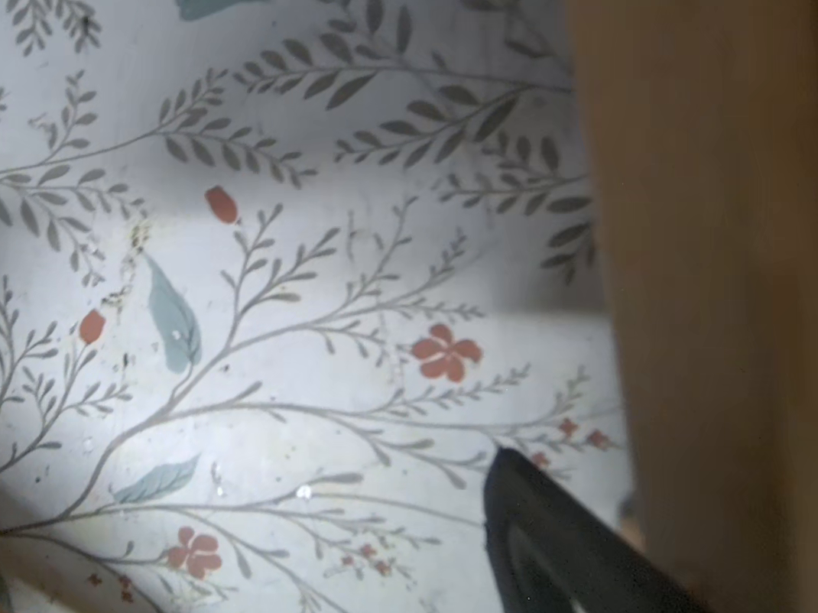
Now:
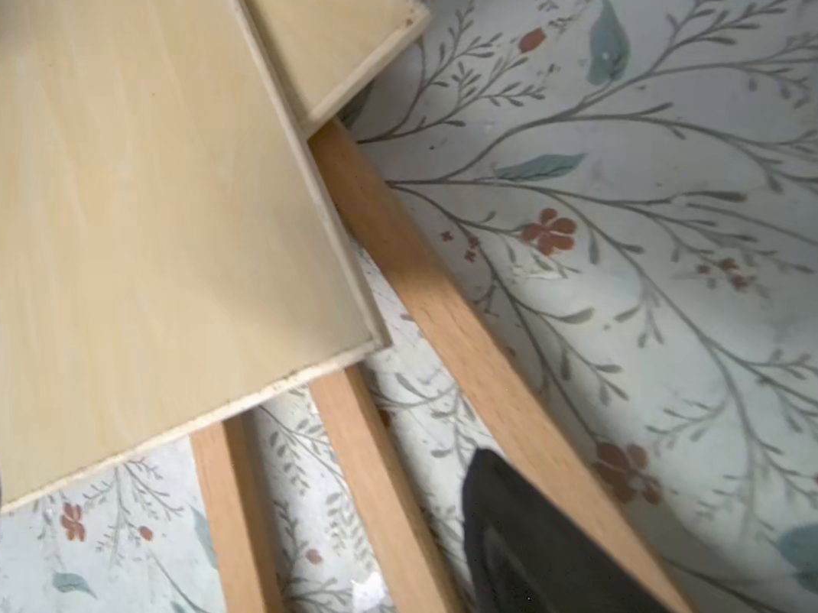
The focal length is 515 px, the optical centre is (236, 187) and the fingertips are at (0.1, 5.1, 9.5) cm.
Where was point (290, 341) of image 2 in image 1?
out of view
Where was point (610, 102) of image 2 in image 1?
[200, 391]
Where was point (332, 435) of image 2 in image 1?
out of view
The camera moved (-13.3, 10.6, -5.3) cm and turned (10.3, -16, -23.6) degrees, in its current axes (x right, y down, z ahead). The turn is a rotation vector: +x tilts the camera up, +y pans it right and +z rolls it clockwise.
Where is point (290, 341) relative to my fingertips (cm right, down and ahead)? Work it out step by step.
Same point in image 1: out of view, so can't triangulate
Depth ≈ 15.6 cm
Right of the camera ≈ 1.6 cm
Down from the camera ≈ 4.3 cm
Offset = (right, down, depth) − fingertips = (1.6, 4.3, 15.6) − (0.1, 5.1, 9.5) = (1.5, -0.8, 6.1) cm
Would the fingertips close on that exact spot? no
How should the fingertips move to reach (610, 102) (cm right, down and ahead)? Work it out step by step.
Same point in image 1: (200, 391)
Lens distortion: small
Without the rotation = (200, 391) rotated by (-10.3, 16, 23.6) degrees = (238, 499)
Parallax in y = 499 − 102 = 397 px
Pixels from centre = 499 − 187 = 312 px
Depth = (focal length × move down − pixels from centre × move ahead) ÷ parallax = (515 × 10.6 − 312 × (-5.3)) ÷ 397 = (5459 − (-1653.6)) ÷ 397 = 7112.6 ÷ 397 = 17.9 cm
Right of the camera ≈ 13.0 cm
Down from the camera ≈ -2.8 cm
Offset = (right, down, depth) − fingertips = (13.0, -2.8, 17.9) − (0.1, 5.1, 9.5) = (12.9, -7.9, 8.4) cm
Would the fingertips close on that exact spot? no
